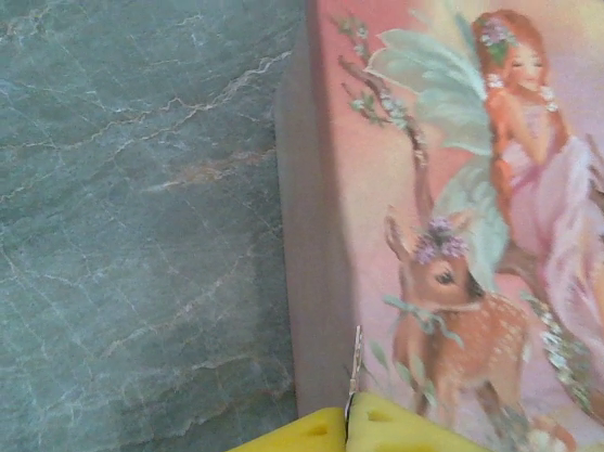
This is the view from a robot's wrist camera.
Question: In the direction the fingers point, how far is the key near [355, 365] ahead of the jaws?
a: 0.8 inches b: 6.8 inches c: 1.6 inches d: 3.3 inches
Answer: a

